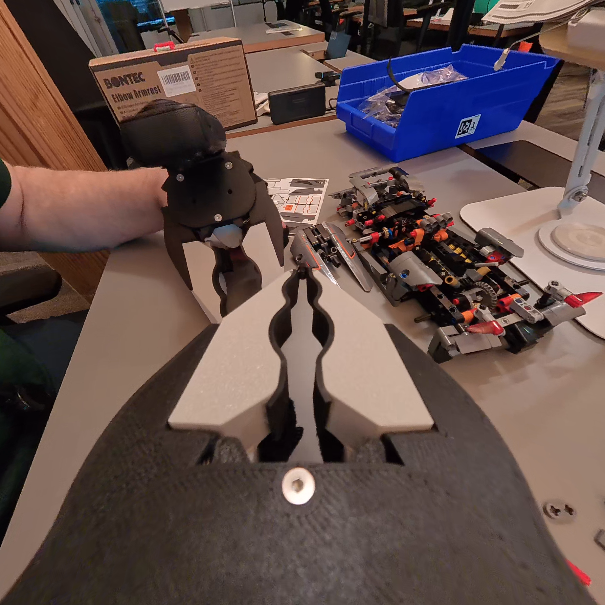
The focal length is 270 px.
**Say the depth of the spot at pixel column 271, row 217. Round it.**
23 cm

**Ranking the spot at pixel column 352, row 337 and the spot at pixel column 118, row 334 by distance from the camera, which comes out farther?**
The spot at pixel column 118, row 334

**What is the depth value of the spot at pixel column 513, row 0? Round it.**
31 cm

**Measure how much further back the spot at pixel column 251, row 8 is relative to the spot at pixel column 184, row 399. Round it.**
471 cm

